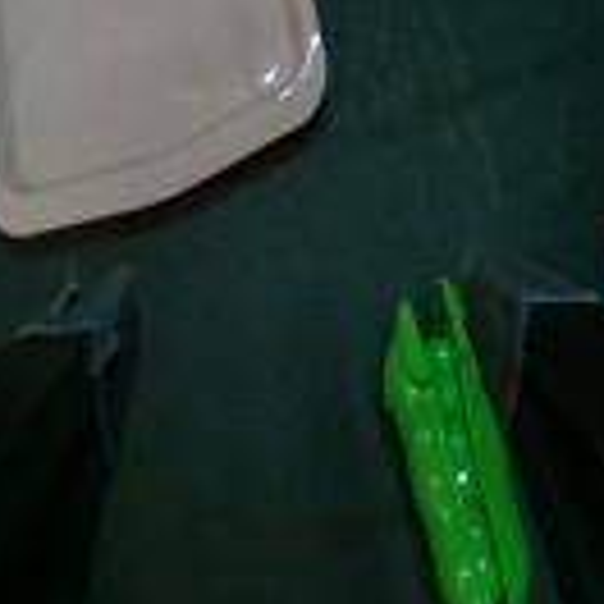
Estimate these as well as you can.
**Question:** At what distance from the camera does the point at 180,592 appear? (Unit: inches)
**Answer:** 10.0 in

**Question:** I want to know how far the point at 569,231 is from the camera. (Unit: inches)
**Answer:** 10.2 in

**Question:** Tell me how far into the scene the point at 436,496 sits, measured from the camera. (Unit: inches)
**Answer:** 9.1 in

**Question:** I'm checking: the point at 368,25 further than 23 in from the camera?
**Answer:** no

